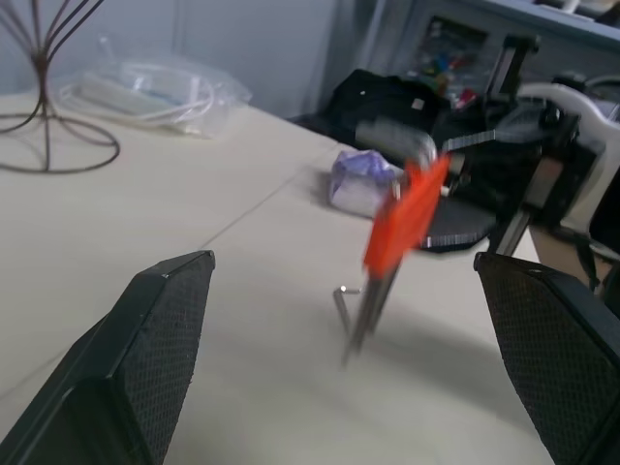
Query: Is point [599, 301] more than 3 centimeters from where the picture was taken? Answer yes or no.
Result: yes
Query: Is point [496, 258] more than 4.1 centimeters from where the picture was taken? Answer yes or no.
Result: yes
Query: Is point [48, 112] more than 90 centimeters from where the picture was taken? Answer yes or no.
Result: no
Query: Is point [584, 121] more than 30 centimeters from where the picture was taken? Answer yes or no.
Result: no
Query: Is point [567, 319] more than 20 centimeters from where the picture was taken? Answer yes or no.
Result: no
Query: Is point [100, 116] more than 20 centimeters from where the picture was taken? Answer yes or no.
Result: yes
